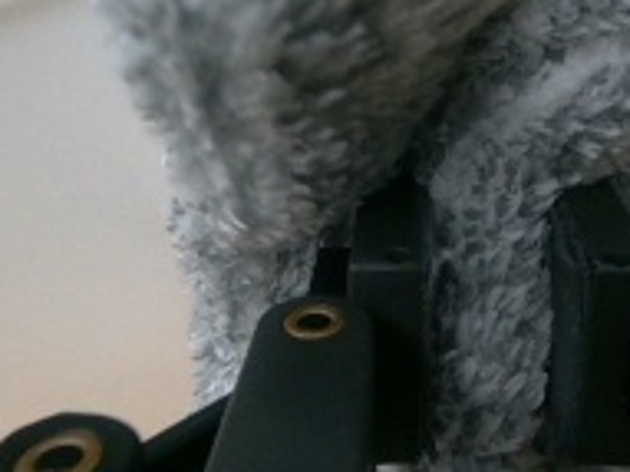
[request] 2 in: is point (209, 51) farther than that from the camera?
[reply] yes
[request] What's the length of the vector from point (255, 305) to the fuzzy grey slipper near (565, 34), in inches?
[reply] 2
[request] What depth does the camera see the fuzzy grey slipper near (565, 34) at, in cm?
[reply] 8
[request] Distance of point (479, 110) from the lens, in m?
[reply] 0.08
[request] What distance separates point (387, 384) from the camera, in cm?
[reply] 8
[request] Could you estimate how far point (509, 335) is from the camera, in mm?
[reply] 84
